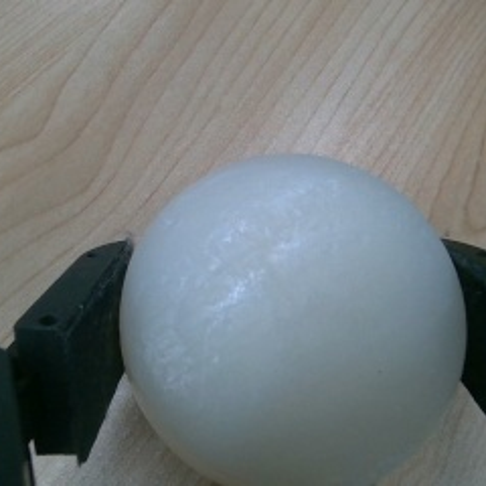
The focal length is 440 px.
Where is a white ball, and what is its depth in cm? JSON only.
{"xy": [294, 322], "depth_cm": 6.6}
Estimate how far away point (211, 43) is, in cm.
13.9
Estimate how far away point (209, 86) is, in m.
0.13
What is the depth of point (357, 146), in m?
0.13
